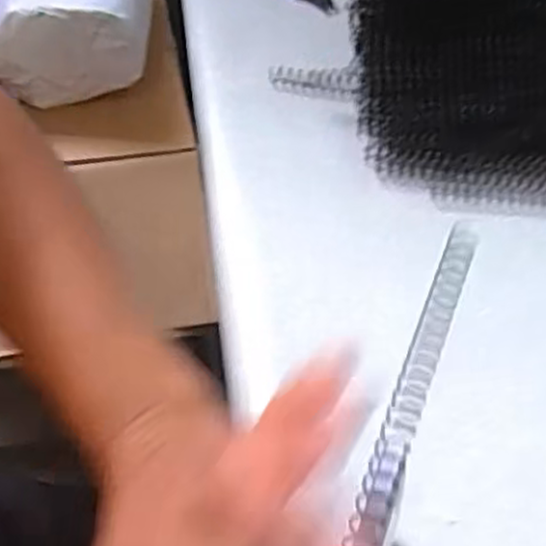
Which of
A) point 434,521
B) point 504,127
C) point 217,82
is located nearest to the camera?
point 434,521

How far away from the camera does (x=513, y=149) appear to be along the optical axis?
17.25 inches

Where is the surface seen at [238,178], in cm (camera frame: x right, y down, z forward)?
(-2.0, -5.7, 44.6)

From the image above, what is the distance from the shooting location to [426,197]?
43.0cm

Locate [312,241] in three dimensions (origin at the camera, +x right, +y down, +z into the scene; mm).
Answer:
(22, -18, 412)

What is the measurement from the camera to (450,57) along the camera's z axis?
0.445 meters

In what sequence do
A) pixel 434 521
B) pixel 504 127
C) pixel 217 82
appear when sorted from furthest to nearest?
pixel 217 82
pixel 504 127
pixel 434 521

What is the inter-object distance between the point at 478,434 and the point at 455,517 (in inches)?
1.63

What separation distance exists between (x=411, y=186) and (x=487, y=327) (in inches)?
3.85

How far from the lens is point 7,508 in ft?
1.519

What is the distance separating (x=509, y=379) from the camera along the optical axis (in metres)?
0.369

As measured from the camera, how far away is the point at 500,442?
351mm

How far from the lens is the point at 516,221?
42.4cm

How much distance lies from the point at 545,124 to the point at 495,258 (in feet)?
0.322

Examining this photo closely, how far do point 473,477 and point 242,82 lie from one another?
11.15 inches

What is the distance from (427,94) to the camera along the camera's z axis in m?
0.445

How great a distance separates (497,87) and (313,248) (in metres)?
0.156

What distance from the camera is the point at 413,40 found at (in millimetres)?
454

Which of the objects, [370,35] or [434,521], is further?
[370,35]

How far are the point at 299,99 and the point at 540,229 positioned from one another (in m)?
0.170

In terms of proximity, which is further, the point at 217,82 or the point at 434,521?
the point at 217,82

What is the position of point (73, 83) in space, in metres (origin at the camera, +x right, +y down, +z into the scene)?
(-0.164, -0.158, 0.618)
